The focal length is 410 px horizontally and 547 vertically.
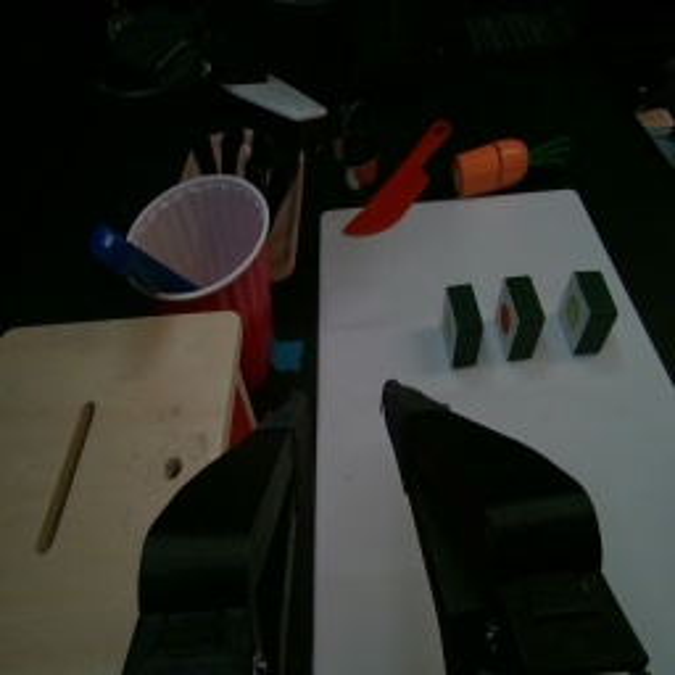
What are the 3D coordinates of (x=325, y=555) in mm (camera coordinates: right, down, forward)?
(-9, 101, 252)

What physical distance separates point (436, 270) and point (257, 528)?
1.053 ft

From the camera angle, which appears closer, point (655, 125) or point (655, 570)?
point (655, 570)

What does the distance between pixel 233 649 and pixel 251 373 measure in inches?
9.83

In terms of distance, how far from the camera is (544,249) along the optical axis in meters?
0.368

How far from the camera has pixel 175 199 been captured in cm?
29.1

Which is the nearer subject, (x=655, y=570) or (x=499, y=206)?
(x=655, y=570)

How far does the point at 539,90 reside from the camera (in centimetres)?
51.9

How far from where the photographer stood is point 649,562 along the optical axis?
230mm

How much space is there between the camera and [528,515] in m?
0.072

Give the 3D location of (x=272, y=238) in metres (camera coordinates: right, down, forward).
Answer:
(-0.069, -0.077, 0.418)

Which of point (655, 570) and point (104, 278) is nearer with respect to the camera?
point (655, 570)

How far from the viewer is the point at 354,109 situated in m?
0.409

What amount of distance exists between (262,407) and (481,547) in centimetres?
25.4

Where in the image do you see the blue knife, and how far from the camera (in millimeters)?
(119,257), 196 millimeters

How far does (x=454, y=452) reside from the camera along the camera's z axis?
9.2cm

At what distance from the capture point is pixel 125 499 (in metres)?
0.178

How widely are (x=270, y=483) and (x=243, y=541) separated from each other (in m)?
0.017
